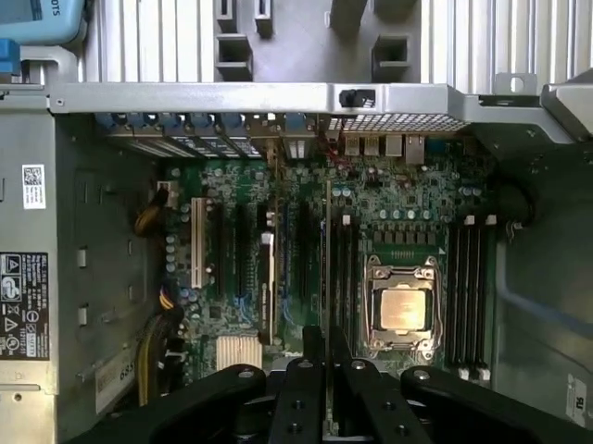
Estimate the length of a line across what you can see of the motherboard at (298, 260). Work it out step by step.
Real span ≈ 28.5 cm
Edge pixels: (165, 266), (459, 253)
Span in pixels = √((459 − 165)² + (266 − 253)²) = 294 px
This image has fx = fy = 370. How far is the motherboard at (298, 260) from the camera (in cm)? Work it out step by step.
Depth = focal length × real span / span in pixels = 370 × 28.5 / 294 = 35.9 cm
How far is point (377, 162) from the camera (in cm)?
35.1
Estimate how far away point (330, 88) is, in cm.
20.1
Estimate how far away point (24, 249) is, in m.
0.211
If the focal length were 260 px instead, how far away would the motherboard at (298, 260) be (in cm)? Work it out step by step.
Depth = focal length × real span / span in pixels = 260 × 28.5 / 294 = 25.2 cm
